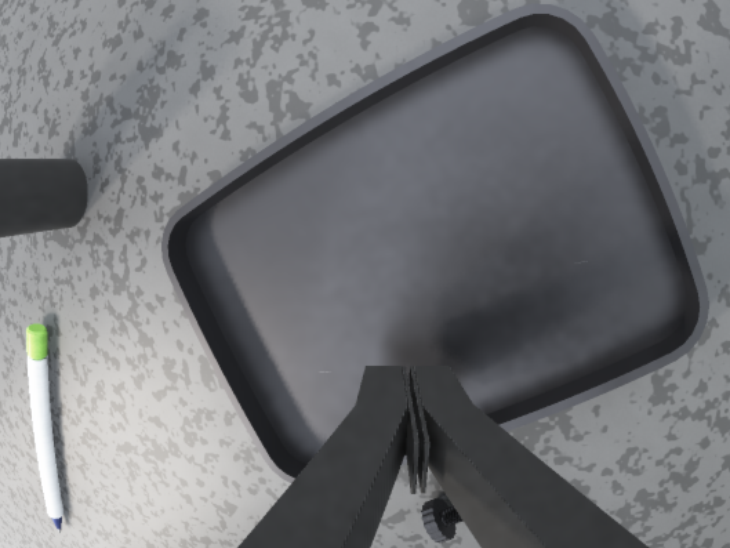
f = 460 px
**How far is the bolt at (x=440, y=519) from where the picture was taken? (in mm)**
123 mm.

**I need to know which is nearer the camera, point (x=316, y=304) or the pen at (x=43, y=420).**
Point (x=316, y=304).

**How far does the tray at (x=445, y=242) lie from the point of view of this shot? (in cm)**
11.6 cm.

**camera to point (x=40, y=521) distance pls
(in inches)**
8.9 in.

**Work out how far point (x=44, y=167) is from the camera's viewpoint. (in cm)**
13.6 cm.

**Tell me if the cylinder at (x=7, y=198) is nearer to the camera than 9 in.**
Yes.

